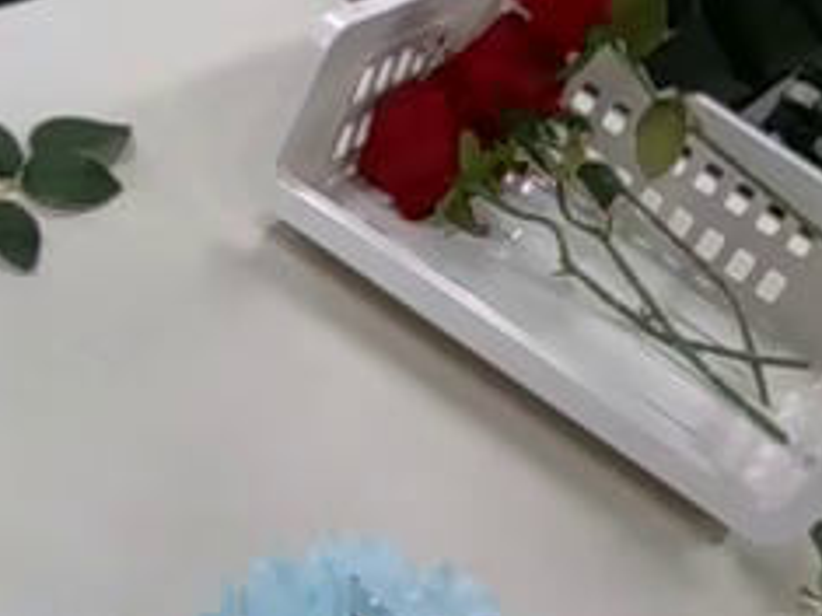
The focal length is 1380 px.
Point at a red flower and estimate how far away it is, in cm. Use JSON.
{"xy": [414, 141], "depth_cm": 79.8}
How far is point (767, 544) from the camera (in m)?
0.70
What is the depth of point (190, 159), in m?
0.79
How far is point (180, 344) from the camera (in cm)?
66.2
